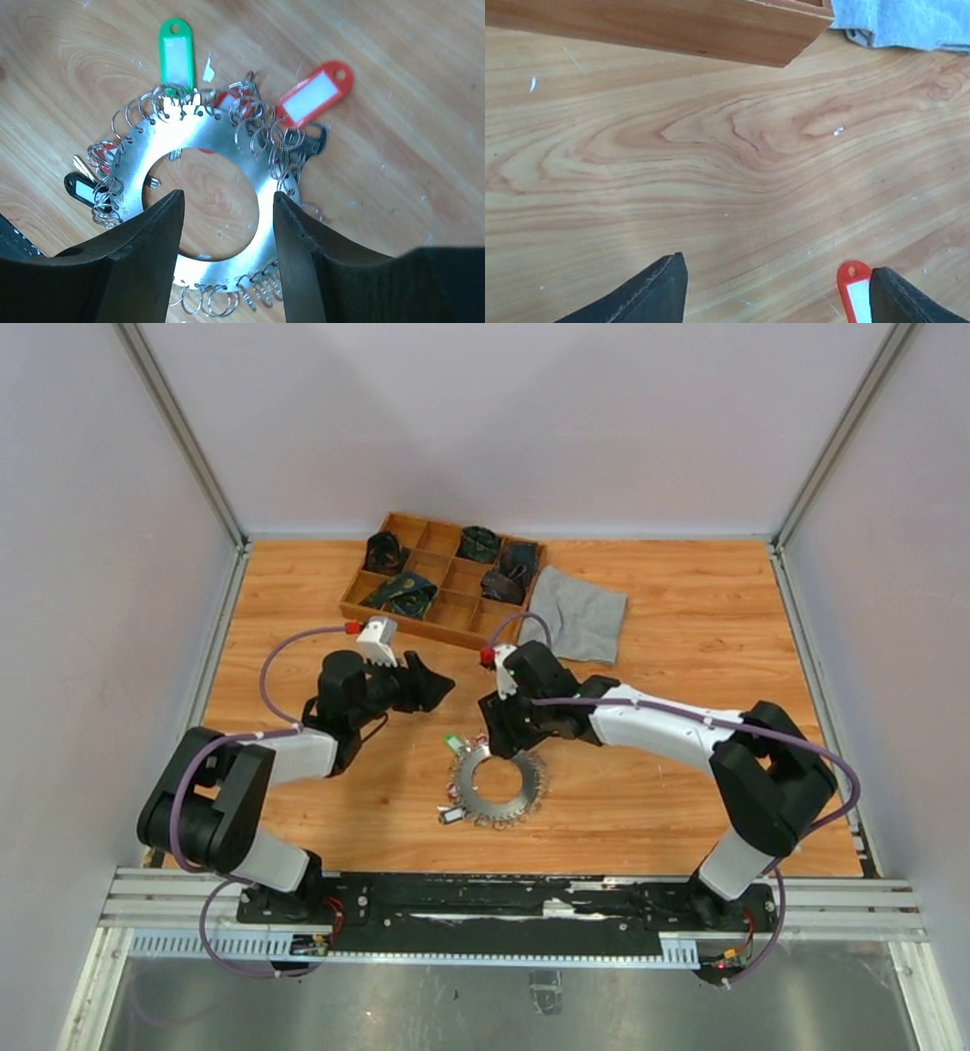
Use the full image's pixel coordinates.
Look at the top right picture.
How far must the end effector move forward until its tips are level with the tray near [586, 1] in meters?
0.116 metres
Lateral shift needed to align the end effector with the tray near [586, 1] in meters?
0.080 metres to the left
